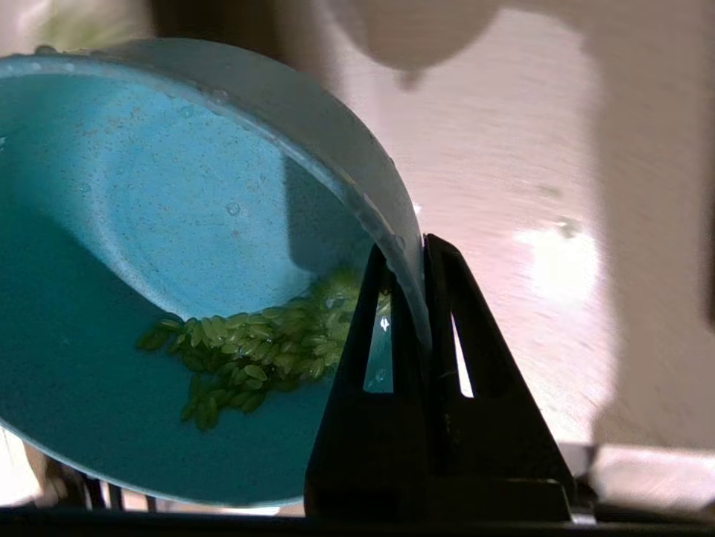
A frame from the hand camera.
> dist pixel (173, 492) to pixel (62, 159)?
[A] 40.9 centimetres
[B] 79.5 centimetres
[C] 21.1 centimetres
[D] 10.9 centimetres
D
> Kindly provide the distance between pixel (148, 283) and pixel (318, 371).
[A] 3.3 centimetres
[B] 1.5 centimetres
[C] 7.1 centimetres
C
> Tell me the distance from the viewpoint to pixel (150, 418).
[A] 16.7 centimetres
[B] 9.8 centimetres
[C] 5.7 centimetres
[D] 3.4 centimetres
A
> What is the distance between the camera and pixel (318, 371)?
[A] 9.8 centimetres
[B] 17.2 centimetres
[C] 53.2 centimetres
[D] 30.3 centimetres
B
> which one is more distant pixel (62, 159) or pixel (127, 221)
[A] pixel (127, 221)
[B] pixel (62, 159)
A
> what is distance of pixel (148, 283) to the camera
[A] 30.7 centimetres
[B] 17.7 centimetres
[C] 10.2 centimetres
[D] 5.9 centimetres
B
